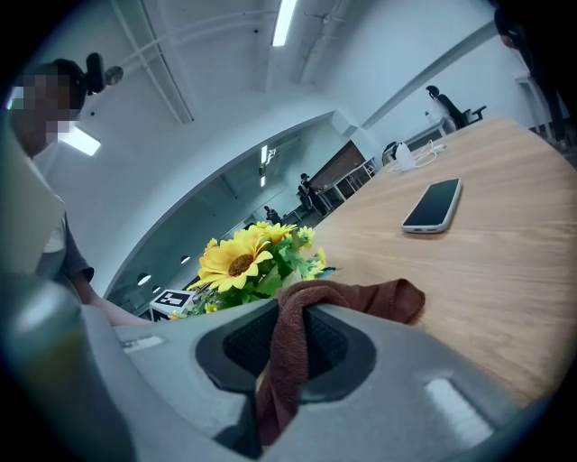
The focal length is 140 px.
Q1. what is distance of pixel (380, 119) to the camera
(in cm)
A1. approximately 196.6 cm

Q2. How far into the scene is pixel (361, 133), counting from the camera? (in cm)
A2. approximately 244.7 cm

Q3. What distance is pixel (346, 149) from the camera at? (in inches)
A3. approximately 123.2 in

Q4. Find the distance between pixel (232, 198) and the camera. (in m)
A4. approximately 4.681 m

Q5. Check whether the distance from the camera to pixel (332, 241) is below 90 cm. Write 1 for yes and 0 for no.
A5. 1

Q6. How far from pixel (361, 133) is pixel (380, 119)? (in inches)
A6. approximately 21.4 in

